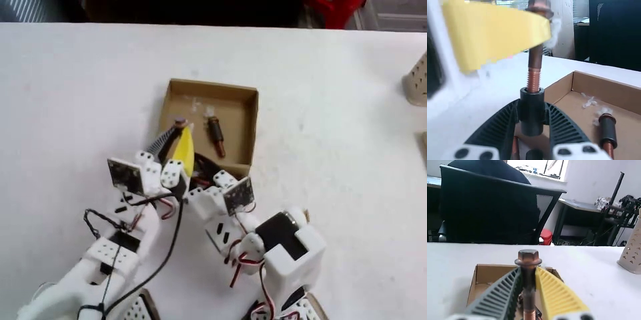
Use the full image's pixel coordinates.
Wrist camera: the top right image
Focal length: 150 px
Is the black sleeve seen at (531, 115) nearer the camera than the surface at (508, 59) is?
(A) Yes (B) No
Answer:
(A) Yes
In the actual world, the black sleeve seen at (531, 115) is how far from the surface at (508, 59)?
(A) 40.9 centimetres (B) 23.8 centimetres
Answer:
(A) 40.9 centimetres
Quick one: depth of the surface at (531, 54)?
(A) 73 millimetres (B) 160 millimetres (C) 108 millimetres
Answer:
(C) 108 millimetres
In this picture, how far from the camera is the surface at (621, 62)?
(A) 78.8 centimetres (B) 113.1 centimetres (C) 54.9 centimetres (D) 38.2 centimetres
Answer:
(C) 54.9 centimetres
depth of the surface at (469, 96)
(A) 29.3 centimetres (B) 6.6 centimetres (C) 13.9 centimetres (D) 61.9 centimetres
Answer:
(A) 29.3 centimetres
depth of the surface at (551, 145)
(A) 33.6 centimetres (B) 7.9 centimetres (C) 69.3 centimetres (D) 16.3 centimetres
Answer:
(B) 7.9 centimetres
